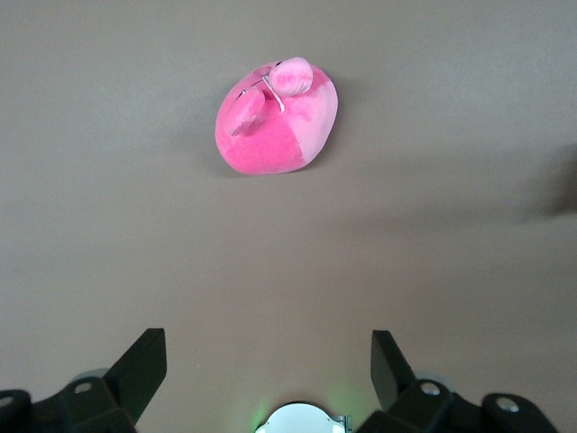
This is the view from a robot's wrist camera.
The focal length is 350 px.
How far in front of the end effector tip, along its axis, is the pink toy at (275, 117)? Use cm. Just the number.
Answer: 31.1
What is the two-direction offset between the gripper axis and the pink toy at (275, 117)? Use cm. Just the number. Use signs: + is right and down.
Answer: [-1.1, -17.0]
